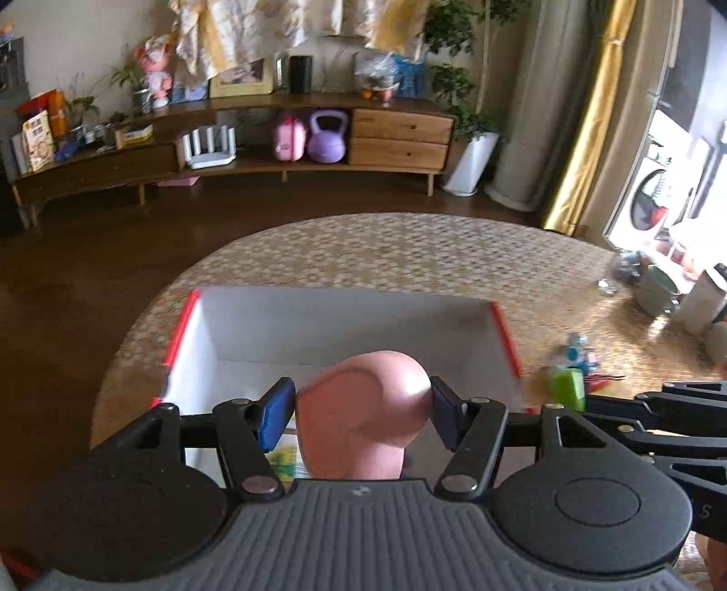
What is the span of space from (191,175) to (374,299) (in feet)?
5.042

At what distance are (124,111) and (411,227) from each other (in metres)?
1.805

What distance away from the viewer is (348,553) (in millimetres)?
41

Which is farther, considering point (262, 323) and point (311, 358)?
point (311, 358)

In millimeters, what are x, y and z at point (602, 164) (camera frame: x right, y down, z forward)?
(1278, -732, 1349)

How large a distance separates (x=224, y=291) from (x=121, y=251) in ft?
4.443

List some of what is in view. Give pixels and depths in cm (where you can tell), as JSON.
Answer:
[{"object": "open box", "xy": [346, 325], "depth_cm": 31.5}, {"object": "counter", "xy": [409, 246], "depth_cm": 53.7}, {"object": "green mug", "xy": [657, 291]}]

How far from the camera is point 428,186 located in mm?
1727

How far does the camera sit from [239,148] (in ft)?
5.281

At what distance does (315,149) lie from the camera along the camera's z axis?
4.864 feet

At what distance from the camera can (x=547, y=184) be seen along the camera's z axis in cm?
157.5

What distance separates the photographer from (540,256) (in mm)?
572

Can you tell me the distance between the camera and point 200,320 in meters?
0.288

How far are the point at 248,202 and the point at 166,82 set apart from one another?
0.827 meters

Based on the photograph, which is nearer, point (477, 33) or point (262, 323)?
point (262, 323)

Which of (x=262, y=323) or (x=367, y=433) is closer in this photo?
(x=367, y=433)

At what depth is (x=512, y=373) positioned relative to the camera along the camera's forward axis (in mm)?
250

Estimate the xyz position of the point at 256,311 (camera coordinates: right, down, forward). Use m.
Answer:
(-0.095, 0.008, 0.300)
